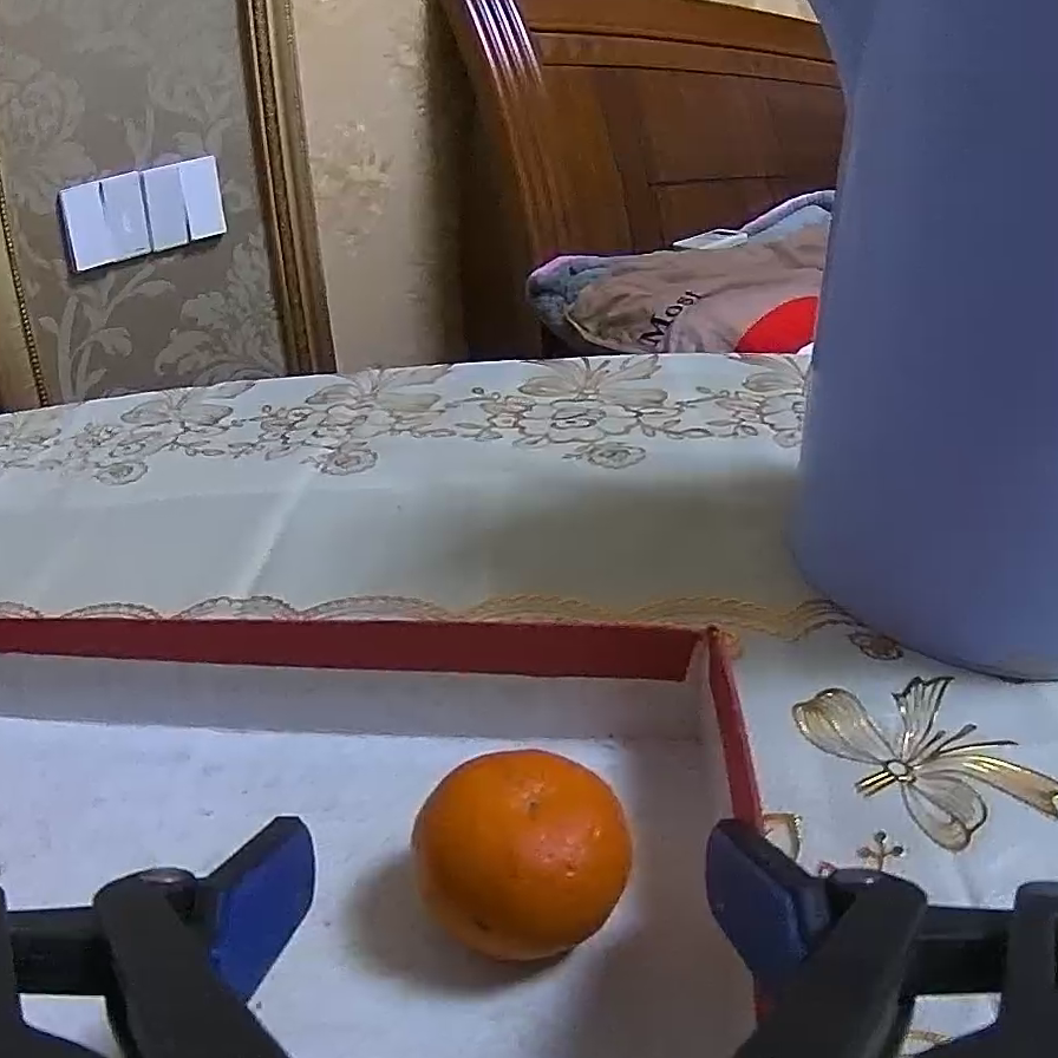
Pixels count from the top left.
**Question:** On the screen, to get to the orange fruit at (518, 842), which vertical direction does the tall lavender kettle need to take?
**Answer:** down

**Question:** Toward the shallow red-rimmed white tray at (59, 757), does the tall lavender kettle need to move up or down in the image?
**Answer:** down

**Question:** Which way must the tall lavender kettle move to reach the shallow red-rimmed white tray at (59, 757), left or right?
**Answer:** left

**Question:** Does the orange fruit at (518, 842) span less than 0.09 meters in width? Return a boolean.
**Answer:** true

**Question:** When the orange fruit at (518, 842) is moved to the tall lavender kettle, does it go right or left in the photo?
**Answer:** right

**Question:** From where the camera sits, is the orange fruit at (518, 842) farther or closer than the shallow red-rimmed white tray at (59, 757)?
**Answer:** closer

